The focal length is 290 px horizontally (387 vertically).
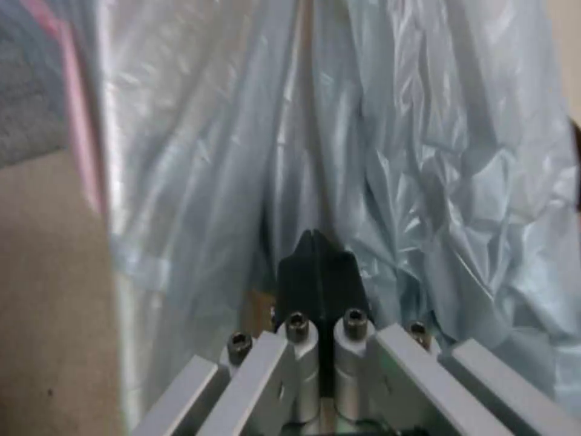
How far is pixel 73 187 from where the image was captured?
43.1 centimetres

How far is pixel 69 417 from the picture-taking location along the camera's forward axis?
330mm

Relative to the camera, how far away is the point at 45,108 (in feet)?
1.52

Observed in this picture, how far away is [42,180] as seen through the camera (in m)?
0.42

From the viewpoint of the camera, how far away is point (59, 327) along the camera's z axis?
1.191 ft

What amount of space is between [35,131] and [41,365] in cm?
27.0

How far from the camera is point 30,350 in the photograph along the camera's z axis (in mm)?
347

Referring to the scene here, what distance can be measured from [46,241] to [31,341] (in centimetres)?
9.9

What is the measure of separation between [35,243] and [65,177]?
0.08 m

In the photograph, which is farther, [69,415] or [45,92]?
[45,92]

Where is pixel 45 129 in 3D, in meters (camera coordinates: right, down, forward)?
(-0.377, -0.100, 0.451)

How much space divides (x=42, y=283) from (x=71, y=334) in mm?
66

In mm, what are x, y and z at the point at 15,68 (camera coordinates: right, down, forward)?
(-451, -182, 481)

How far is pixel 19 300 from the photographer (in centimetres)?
36.4

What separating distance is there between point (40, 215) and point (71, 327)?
13.3cm

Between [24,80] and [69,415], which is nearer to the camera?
[69,415]

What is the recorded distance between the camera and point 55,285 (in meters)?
0.38

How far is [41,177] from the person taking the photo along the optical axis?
42.3 centimetres

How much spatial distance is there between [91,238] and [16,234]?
0.09 meters

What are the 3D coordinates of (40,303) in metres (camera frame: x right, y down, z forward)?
(-0.314, 0.082, 0.367)
